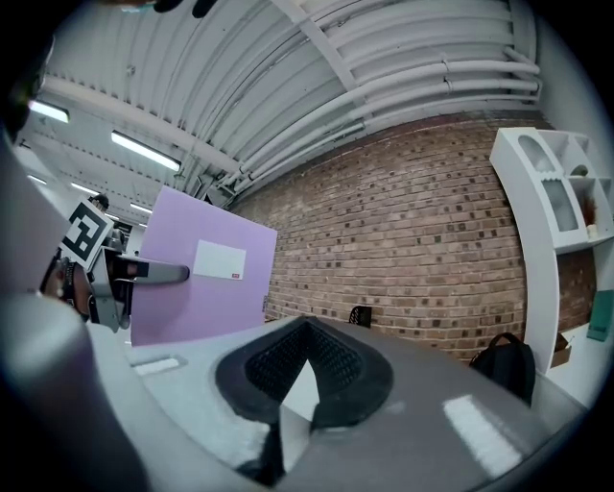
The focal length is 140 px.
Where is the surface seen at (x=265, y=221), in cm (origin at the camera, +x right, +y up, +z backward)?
(-53.0, 29.8, -176.9)

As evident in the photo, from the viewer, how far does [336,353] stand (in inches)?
2.86

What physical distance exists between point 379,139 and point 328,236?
3.380 ft

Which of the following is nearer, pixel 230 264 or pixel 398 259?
pixel 230 264

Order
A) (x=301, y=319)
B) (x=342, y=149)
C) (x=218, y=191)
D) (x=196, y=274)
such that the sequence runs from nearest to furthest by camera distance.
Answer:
(x=301, y=319)
(x=196, y=274)
(x=342, y=149)
(x=218, y=191)

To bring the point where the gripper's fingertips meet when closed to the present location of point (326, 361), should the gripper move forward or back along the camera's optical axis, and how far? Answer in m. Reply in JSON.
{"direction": "back", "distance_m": 0.028}

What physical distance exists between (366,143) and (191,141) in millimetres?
2252

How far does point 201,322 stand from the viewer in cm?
20.2

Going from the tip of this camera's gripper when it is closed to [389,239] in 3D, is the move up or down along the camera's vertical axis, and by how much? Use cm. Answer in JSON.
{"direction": "up", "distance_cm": 8.8}

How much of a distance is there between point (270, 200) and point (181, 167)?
1.561 meters

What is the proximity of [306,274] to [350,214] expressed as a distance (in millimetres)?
596

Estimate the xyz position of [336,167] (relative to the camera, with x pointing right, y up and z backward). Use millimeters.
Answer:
(281, 755, -1300)

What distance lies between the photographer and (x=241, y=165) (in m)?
1.830

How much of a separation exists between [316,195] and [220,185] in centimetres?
180.9

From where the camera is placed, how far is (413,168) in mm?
852

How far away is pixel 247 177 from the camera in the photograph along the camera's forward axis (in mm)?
1882

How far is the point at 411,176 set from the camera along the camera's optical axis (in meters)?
0.854

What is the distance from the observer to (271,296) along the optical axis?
1.367m

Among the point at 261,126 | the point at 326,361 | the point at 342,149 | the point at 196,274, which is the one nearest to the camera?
the point at 326,361

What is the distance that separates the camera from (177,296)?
0.175 m

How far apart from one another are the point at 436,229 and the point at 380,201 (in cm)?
41.9

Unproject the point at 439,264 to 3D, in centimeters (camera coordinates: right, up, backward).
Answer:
(74.8, -11.0, -64.7)

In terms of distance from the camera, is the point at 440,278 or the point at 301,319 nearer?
the point at 301,319

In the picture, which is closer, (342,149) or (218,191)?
(342,149)

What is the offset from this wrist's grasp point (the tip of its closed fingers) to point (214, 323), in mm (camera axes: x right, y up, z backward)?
(-163, -90, -114)

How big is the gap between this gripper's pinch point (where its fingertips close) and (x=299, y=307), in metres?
1.130

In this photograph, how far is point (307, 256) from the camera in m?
1.229
